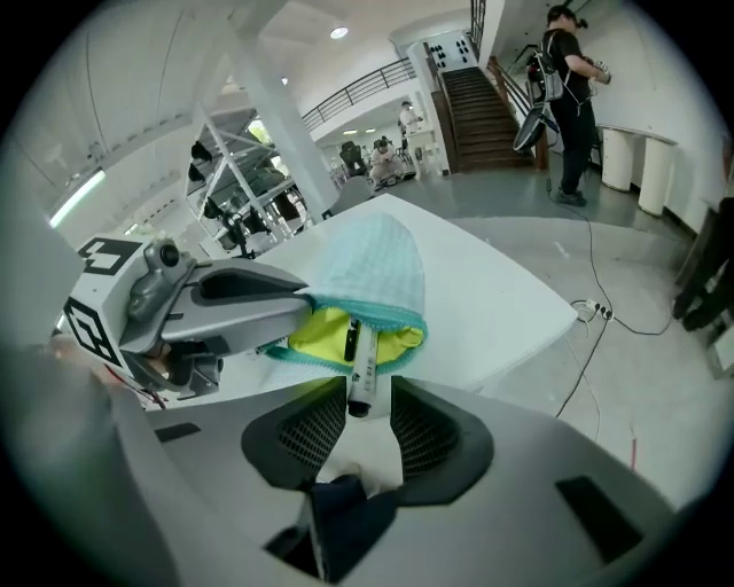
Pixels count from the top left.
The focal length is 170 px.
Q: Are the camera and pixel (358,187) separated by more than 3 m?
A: no
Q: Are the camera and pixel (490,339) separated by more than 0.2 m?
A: no
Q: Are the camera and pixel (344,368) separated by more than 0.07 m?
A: yes
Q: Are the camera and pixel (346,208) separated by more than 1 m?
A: yes
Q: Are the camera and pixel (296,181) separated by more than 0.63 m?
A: yes
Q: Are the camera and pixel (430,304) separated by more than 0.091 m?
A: yes
